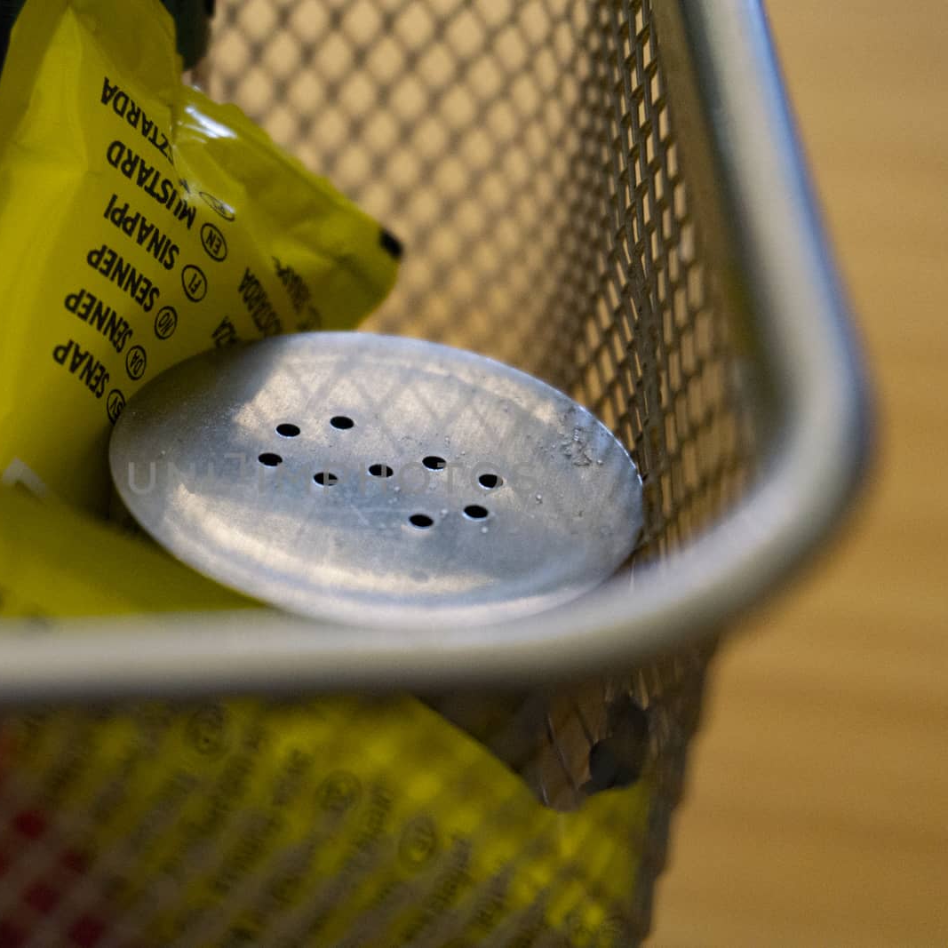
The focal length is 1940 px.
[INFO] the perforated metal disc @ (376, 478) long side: 47 millimetres
